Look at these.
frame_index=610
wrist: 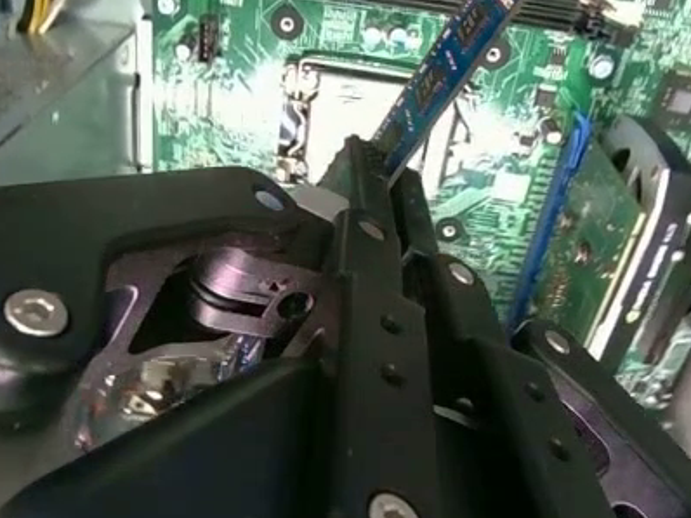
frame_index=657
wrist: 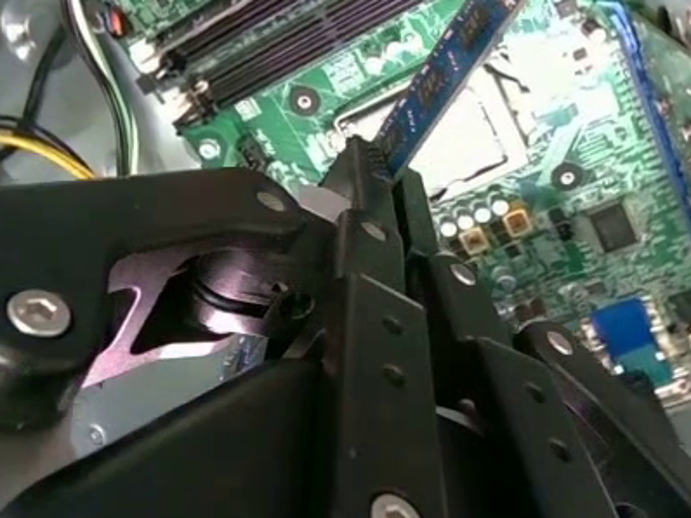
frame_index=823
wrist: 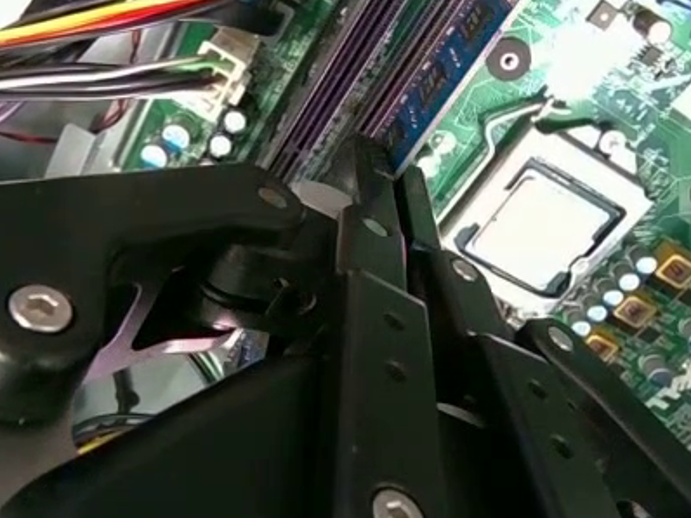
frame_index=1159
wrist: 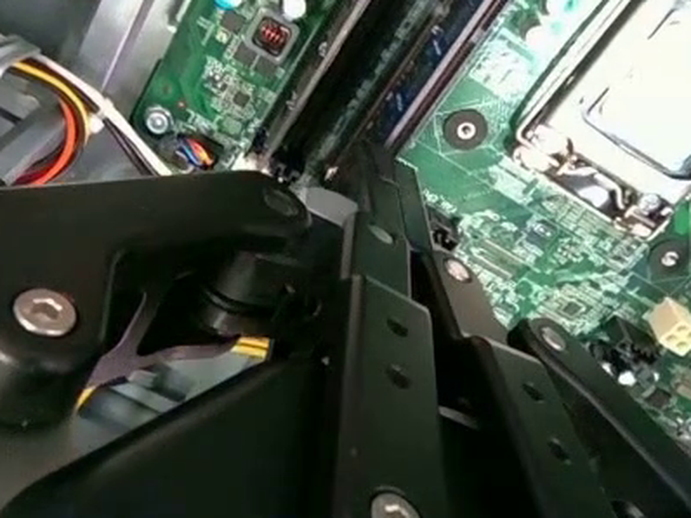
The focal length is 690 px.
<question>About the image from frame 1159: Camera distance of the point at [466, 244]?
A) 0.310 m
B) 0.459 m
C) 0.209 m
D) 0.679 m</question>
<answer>C</answer>
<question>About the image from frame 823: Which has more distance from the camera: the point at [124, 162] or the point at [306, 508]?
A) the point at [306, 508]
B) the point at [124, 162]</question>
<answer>B</answer>
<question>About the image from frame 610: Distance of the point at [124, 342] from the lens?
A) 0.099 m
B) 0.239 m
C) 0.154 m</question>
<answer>A</answer>
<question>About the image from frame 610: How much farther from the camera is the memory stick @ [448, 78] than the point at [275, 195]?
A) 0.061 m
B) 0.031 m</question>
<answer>B</answer>
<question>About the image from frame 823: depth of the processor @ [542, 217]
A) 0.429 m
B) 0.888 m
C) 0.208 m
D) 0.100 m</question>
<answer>C</answer>
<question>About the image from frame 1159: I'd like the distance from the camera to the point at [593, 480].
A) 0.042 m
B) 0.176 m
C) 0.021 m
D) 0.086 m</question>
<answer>D</answer>
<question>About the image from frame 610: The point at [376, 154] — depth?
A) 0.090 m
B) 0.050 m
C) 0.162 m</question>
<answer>C</answer>
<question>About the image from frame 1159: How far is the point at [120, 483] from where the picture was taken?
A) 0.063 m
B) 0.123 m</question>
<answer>A</answer>
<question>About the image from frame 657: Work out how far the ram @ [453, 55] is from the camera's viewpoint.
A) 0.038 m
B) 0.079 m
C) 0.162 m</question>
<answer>C</answer>
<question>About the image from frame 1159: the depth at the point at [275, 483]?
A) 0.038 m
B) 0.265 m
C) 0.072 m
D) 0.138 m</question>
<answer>C</answer>
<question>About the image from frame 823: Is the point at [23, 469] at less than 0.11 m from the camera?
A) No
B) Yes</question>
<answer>B</answer>
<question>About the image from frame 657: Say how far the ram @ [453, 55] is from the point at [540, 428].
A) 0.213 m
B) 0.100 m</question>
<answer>B</answer>
